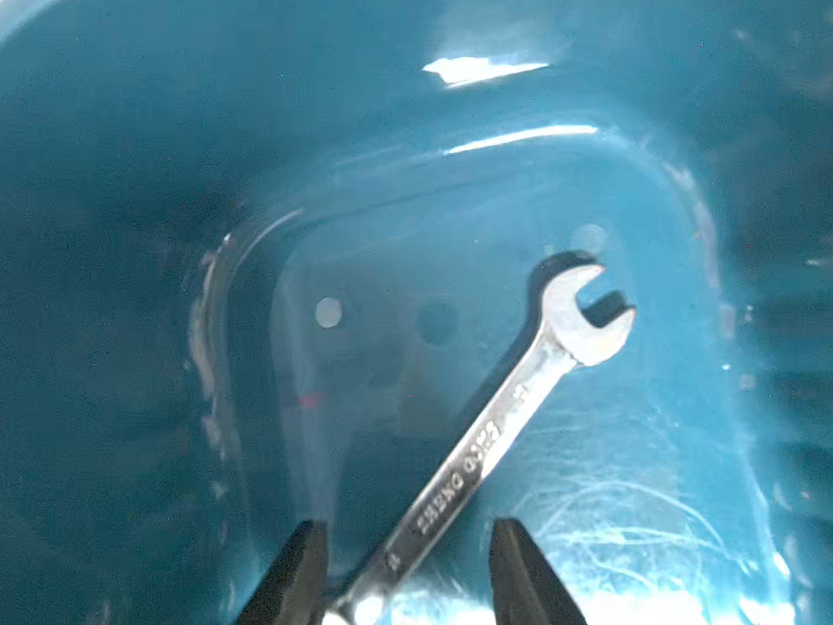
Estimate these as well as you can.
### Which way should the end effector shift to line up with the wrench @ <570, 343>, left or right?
right

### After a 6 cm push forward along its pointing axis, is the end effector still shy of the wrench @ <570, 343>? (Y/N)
N

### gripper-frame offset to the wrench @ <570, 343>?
right by 4.0 cm, up by 3.1 cm, forward by 2.8 cm

